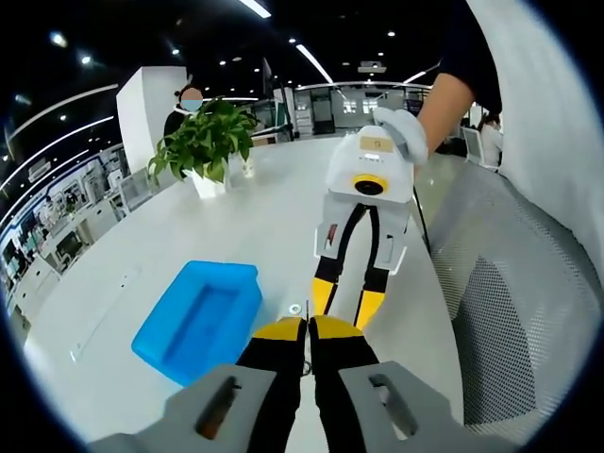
Operator: How far does the camera sit from pixel x=248, y=125? Reply in plain English.
Robot: That's 57.0 cm.
Operator: How far away does pixel x=373, y=93 sit from the point where this was shot? Reply in plain English.
Robot: I'd estimate 467.9 cm.
Operator: Pick the nearer of pixel x=314, y=90 and pixel x=200, y=366. Reply in plain English.
Robot: The closer one is pixel x=200, y=366.
Operator: Let me know the depth of pixel x=441, y=192. Reply in plain English.
Robot: 225.5 cm, roughly.
Operator: Please determine how far apart pixel x=441, y=192 and pixel x=252, y=176 are. Reply in plain English.
Robot: Close to 256.5 cm.
Operator: Report the point-to-point distance between pixel x=401, y=294 and pixel x=200, y=366. Reply in plain English.
Robot: roughly 26.6 cm
